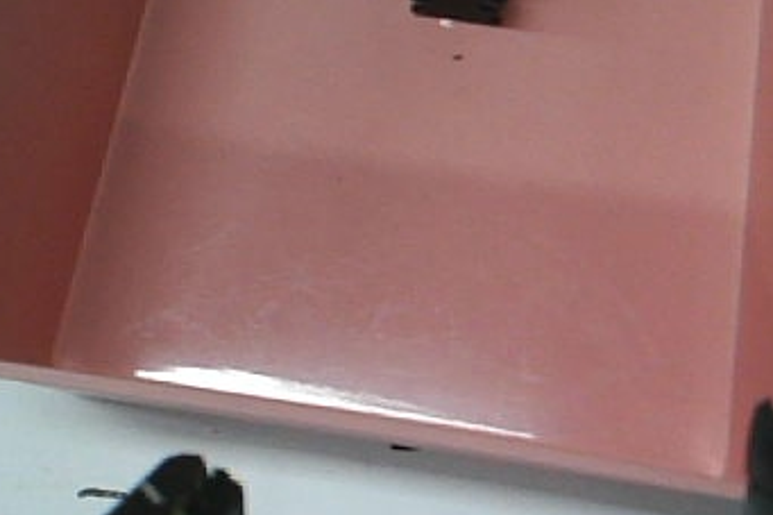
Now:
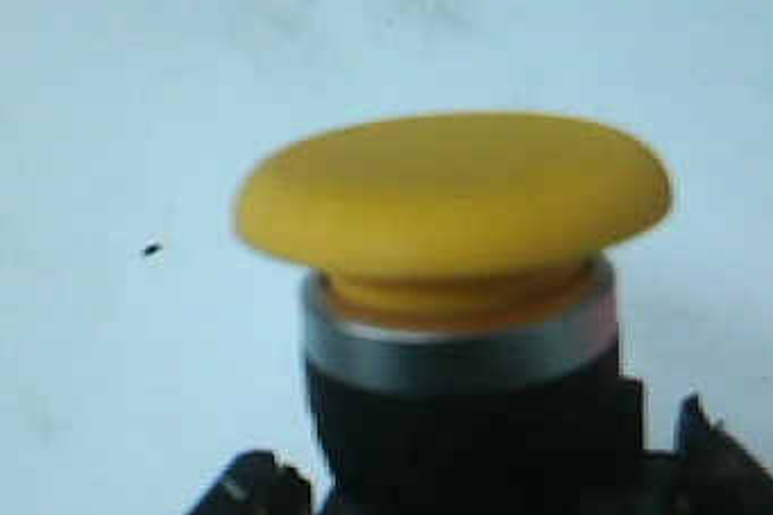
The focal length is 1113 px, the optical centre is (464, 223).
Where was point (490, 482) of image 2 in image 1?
moved
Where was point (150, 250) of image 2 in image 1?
out of view
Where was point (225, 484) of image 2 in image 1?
on the gripper
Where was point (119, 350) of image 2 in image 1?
out of view
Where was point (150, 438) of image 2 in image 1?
out of view
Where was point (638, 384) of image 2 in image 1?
on the gripper
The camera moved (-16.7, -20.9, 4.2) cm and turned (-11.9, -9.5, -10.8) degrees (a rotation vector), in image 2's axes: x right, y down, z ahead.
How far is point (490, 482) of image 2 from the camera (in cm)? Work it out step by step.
Match in image 1: it moved, so can't triangulate
Estimated depth ≈ 9.3 cm
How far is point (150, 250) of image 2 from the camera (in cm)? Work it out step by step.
Match in image 1: out of view, so can't triangulate
Estimated depth ≈ 38.6 cm
